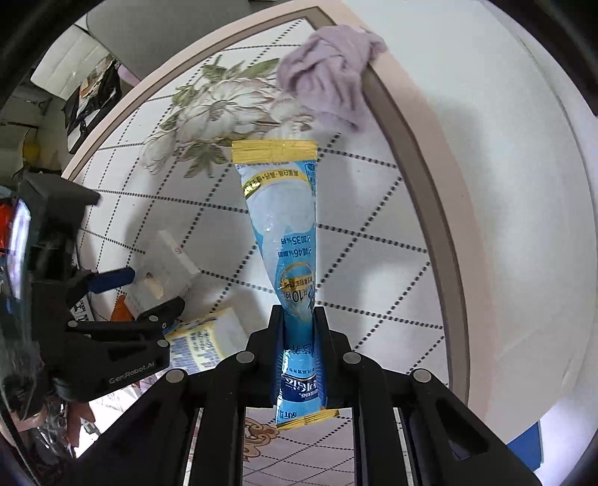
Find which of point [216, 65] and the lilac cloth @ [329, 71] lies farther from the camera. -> point [216, 65]
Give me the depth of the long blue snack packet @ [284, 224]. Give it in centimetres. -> 10.0
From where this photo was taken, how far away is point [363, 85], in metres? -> 0.151
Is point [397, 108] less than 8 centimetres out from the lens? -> No
